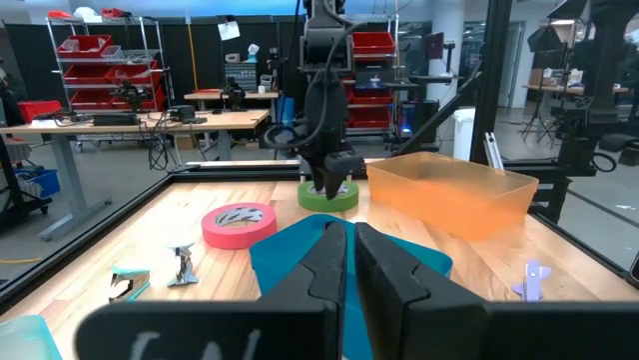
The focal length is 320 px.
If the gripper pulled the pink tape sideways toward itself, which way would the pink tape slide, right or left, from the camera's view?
Right.

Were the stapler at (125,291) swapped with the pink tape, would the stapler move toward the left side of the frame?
No.

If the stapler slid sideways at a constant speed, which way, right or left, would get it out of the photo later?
Right.

